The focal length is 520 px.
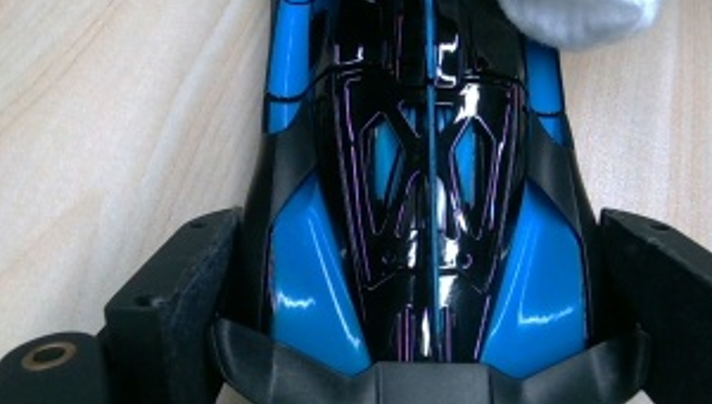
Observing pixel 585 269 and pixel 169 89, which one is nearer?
pixel 585 269

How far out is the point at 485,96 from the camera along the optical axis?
0.083 m

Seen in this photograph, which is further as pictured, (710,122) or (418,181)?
(710,122)

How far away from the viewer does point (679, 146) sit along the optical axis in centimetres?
12.9

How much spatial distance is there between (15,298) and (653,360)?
123 millimetres

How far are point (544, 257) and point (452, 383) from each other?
25mm

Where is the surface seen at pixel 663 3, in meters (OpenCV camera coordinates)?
(0.090, -0.058, 0.148)

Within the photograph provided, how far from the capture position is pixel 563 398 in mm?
69

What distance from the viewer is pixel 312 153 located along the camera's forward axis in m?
0.083

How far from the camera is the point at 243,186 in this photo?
122 millimetres

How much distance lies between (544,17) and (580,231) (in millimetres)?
36

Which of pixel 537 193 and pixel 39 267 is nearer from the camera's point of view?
pixel 537 193

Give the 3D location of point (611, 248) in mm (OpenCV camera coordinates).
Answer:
(43, 8, 85)

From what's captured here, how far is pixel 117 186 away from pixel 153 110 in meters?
0.021

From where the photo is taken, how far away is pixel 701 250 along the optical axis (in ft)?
0.243

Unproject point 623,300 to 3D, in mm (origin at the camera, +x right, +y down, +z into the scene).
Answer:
(44, 16, 83)

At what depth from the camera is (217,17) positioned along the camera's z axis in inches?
5.56

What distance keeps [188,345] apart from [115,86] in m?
0.088

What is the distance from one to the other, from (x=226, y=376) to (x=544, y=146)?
6.1 cm

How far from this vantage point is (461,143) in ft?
0.264

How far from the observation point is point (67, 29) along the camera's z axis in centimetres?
13.9
